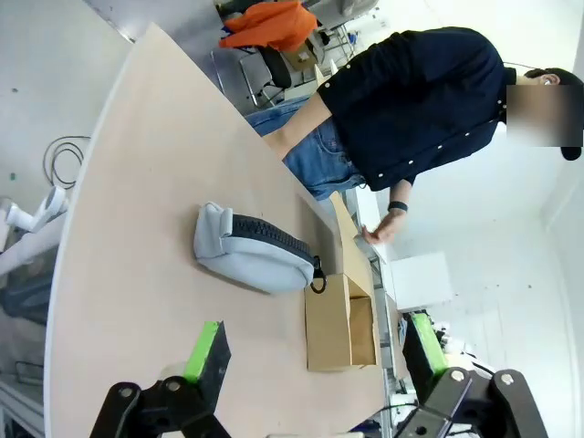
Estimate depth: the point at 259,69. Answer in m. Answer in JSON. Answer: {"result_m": 2.9}
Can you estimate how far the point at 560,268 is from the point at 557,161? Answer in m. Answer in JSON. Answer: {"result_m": 1.2}
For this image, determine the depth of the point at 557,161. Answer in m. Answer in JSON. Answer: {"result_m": 2.4}
